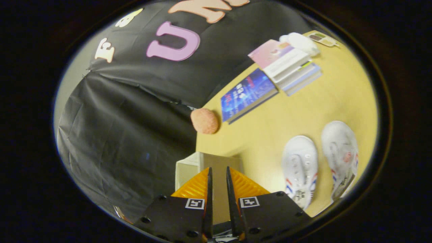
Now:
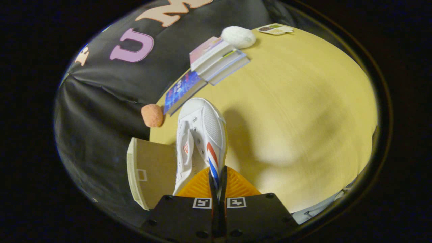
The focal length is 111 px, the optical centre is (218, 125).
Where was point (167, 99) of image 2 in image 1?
[225, 104]
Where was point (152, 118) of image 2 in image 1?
[206, 125]
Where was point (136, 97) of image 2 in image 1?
[180, 98]
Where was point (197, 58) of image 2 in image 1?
[269, 63]
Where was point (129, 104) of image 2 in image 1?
[172, 106]
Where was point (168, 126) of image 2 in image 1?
[227, 135]
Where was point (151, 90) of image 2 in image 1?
[197, 92]
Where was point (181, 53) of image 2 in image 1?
[230, 53]
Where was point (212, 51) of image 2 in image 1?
[288, 58]
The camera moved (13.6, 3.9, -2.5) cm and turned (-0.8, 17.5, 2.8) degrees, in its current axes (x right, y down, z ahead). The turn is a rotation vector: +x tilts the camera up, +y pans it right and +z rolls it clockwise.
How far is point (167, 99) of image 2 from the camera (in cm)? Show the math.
In image 1: (225, 104)
Lens distortion: too large to triangulate
Estimated depth ≈ 51.3 cm
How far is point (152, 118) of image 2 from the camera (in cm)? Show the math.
In image 1: (206, 125)
Lens distortion: too large to triangulate
Estimated depth ≈ 49.6 cm
